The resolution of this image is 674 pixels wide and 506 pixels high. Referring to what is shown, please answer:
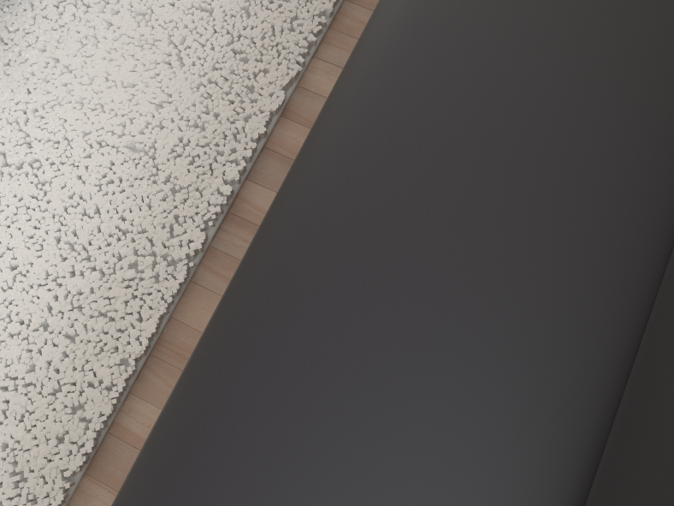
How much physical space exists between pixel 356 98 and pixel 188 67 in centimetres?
66

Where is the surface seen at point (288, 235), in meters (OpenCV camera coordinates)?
(-0.07, -0.03, 1.14)

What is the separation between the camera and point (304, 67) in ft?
5.66

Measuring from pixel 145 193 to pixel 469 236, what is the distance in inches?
31.3

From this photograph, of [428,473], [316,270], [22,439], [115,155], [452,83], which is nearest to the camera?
[428,473]

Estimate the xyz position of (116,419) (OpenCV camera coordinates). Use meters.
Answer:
(-0.44, 0.33, 1.54)

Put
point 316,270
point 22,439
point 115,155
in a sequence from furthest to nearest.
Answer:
point 115,155
point 22,439
point 316,270

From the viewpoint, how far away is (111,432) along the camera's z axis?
1533 mm

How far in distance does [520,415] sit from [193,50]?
3.67 ft

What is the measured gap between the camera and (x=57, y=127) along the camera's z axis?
5.48ft

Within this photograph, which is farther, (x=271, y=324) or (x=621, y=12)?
(x=621, y=12)

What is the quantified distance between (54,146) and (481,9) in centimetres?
99

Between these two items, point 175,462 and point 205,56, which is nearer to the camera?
point 175,462

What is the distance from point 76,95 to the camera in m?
1.70

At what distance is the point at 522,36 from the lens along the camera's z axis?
1.22 m

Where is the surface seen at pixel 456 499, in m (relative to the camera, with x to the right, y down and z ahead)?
(0.16, 0.32, 1.04)

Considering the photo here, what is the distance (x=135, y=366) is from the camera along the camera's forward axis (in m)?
1.54

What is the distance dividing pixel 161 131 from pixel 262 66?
0.28 meters

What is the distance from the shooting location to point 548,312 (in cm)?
110

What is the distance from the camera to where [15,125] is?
5.49 feet

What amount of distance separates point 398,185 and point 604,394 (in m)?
0.41

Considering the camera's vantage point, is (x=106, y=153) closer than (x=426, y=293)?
No

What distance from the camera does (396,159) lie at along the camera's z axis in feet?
3.82
